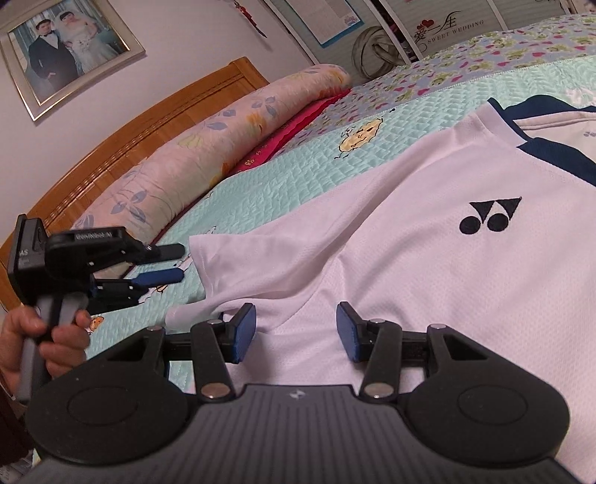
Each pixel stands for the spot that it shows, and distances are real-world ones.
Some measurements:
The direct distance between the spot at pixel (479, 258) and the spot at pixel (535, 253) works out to 29 millimeters.
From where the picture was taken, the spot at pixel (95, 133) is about 1006 millimeters away.
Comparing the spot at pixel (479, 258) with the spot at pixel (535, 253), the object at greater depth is the spot at pixel (479, 258).
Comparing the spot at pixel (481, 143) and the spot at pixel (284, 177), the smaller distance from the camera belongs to the spot at pixel (481, 143).
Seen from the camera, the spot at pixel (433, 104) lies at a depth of 327 millimeters.
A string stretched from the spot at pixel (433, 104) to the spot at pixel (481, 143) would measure 195 millimeters.
